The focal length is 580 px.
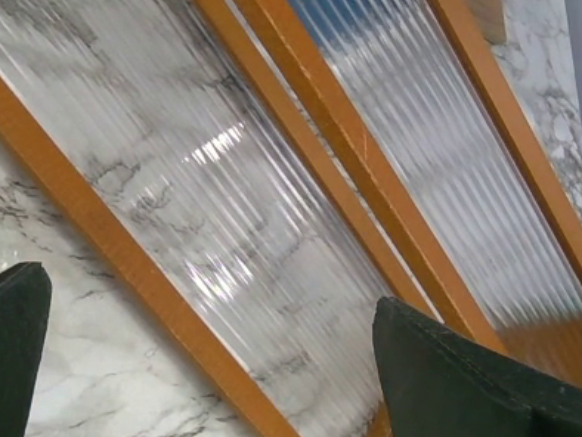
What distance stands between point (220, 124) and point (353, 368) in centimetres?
20.5

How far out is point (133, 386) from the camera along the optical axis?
31.2 cm

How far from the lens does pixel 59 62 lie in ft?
1.039

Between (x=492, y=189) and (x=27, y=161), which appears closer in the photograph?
(x=27, y=161)

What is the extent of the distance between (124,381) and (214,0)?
24.6cm

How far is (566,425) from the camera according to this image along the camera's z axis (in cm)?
6.8

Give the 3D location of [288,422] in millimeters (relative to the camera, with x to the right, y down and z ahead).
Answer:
(-2, 127, 357)

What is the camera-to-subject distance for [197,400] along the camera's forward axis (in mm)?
339

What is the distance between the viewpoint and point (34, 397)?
0.896ft

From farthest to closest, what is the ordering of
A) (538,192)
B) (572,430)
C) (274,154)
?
(274,154)
(538,192)
(572,430)

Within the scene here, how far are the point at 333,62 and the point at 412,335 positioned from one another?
0.521 feet

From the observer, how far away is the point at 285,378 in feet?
1.275

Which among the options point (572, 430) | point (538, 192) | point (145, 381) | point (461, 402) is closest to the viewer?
point (572, 430)

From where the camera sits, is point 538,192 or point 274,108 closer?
point 538,192

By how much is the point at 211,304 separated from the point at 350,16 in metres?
0.187

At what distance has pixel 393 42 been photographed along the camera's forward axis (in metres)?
0.281

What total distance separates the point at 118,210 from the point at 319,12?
6.21 inches

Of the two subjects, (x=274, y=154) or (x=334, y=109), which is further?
(x=274, y=154)

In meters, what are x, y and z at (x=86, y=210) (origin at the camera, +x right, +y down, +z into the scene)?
(-0.105, -0.004, 0.288)

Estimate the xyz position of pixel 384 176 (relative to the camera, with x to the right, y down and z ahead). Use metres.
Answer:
(0.037, -0.017, 0.241)

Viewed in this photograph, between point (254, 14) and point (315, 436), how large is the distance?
292 millimetres

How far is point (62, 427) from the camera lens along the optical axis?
11.01 inches

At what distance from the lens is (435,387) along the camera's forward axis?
0.345 ft
